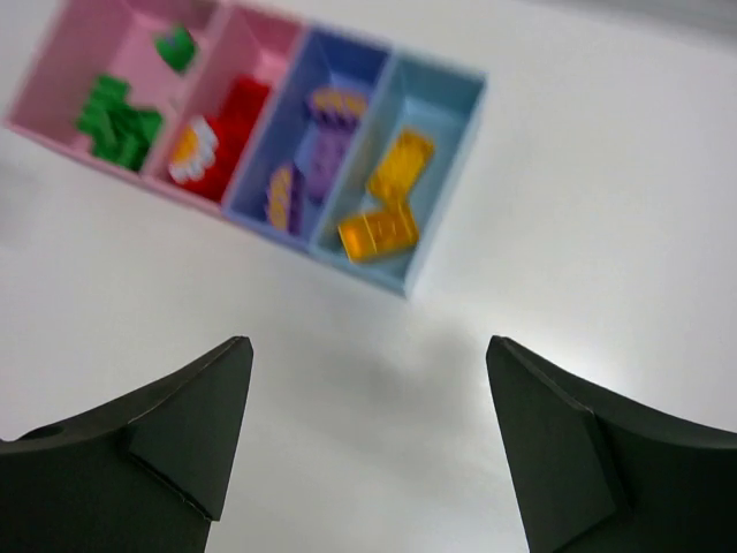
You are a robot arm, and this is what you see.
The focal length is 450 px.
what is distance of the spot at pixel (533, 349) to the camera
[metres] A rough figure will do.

0.36 m

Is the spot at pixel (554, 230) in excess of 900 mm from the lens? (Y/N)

N

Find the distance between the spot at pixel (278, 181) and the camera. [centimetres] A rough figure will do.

37 cm

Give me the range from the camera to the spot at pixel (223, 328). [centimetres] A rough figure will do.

40 cm

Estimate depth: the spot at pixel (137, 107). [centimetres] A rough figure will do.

44 cm

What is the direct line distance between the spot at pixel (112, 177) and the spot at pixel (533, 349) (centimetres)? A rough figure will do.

42 cm

